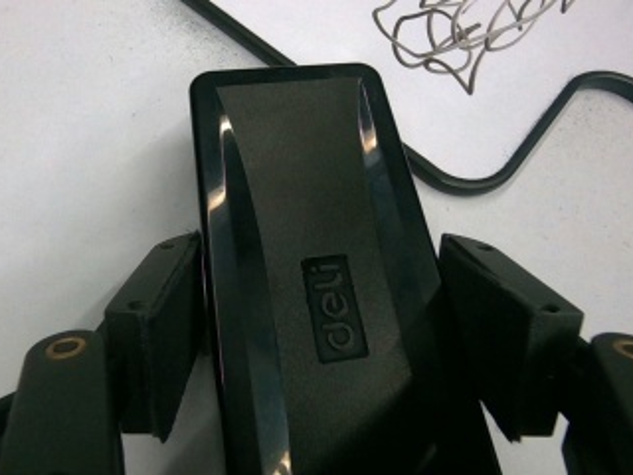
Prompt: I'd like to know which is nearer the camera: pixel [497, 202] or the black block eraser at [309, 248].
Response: The black block eraser at [309, 248]

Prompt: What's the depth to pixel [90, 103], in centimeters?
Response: 13.0 centimeters

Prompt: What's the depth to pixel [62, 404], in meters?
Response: 0.050 meters

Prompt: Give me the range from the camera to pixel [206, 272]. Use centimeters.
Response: 7.9 centimeters

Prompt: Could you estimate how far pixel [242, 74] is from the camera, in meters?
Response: 0.094 meters

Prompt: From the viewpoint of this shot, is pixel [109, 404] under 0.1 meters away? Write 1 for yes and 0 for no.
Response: 1

